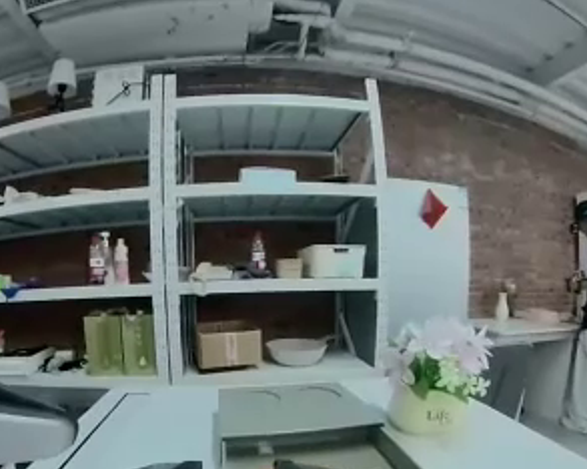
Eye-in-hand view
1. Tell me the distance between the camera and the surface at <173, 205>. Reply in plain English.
Relative to the camera, the surface at <173, 205> sits at a depth of 4.1 feet.
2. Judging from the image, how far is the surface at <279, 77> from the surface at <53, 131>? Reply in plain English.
The surface at <279, 77> and the surface at <53, 131> sit about 5.0 feet from each other.
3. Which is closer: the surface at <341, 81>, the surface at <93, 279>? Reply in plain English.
Weighing the surface at <341, 81> against the surface at <93, 279> for camera distance, the nearer is the surface at <93, 279>.
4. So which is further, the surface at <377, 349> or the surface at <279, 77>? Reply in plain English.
Between the surface at <377, 349> and the surface at <279, 77>, the greater distance from the camera belongs to the surface at <279, 77>.
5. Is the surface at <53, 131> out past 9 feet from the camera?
no
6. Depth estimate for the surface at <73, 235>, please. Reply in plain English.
From where the picture was taken, the surface at <73, 235> is about 5.5 feet away.
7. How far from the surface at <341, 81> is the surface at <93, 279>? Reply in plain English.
The surface at <341, 81> lies at a distance from the surface at <93, 279> of about 7.0 feet.
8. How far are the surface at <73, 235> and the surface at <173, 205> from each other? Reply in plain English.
Measured in 3D, the distance from the surface at <73, 235> to the surface at <173, 205> is 3.3 feet.
